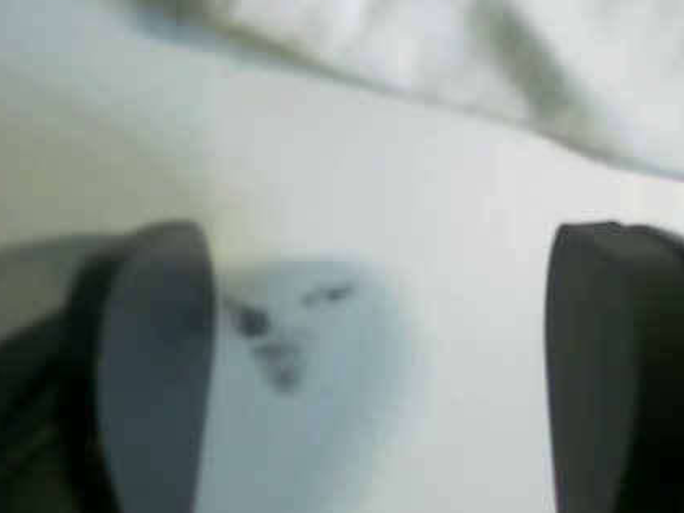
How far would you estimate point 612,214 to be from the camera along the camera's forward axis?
0.141m

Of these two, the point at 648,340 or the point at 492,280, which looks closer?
the point at 648,340

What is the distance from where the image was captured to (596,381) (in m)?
0.089

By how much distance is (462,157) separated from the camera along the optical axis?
0.432 ft

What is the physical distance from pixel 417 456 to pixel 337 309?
0.083ft

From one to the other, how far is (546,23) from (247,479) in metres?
0.080

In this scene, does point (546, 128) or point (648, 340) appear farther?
point (546, 128)

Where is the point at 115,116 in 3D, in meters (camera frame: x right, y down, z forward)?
(-0.028, -0.017, 0.115)

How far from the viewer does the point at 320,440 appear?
12.4cm

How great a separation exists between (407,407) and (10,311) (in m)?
0.055

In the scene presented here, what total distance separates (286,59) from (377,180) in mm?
20

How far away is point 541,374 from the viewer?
0.136 metres

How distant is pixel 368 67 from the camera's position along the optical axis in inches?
4.95

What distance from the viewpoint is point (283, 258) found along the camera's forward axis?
122 mm

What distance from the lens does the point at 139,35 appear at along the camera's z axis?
116 mm

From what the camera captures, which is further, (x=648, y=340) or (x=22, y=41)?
(x=22, y=41)

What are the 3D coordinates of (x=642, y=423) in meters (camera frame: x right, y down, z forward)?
(0.027, 0.015, 0.078)

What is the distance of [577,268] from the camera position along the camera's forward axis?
0.098 meters

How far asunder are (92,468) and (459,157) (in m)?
0.073

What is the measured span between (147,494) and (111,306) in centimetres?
2.0

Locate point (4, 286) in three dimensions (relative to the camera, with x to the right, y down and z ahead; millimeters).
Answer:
(-41, 4, 111)
